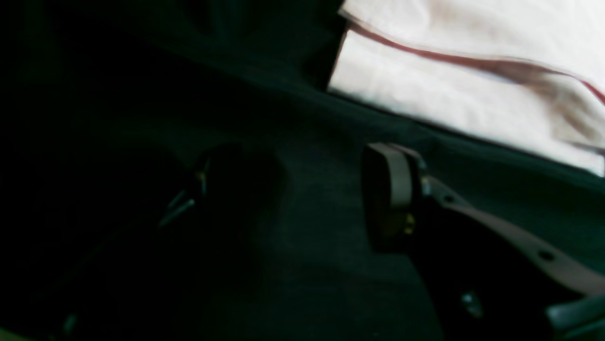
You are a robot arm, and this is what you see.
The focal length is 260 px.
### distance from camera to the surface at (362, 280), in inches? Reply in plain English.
The surface at (362, 280) lies at roughly 5.6 inches from the camera.

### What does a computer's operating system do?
It manages the computer's hardware and lets other programs run on it.

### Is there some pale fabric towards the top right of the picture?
Yes, there is.

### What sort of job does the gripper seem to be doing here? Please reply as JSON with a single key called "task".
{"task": "handling or arranging cloth"}

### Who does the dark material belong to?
I can't tell from the photo who owns it.

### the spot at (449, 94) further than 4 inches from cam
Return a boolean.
true

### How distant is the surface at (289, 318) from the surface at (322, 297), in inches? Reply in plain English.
The direct distance between the surface at (322, 297) and the surface at (289, 318) works out to 0.9 inches.

